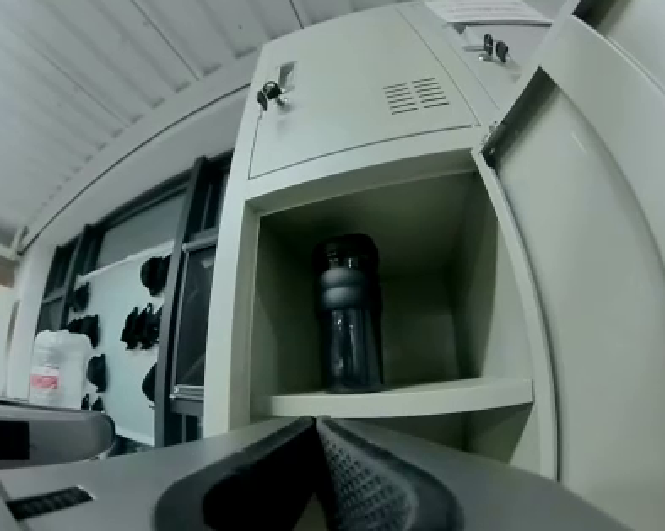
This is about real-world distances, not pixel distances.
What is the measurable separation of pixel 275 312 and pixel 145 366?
1506 mm

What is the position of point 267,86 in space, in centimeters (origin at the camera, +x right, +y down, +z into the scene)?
(-8.6, -25.1, 31.4)

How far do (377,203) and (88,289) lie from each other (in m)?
2.763

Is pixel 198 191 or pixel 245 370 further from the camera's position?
pixel 198 191

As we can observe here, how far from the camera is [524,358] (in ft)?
0.669

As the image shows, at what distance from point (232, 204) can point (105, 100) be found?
231.5 centimetres

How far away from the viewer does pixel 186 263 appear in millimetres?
1340

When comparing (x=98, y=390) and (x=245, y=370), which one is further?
(x=98, y=390)

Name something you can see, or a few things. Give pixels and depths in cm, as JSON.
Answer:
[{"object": "dark bottle", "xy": [350, 312], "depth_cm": 28.7}]

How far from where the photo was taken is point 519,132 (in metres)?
0.178

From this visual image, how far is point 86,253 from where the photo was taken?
81.23 inches

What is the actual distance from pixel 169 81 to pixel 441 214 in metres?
2.114

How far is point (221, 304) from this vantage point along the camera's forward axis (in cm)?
23.4

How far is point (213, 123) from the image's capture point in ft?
4.848

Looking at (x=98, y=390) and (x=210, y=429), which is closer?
(x=210, y=429)

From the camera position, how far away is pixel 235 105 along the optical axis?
1.391 metres

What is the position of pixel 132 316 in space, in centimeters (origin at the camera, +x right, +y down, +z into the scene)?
(-132.1, 31.4, 138.6)

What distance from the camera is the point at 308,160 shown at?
0.280 m
